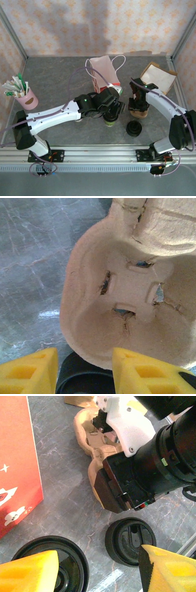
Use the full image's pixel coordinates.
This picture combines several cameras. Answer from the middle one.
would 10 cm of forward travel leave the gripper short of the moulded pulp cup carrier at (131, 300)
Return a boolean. False
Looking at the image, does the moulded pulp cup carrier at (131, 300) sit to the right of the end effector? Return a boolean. True
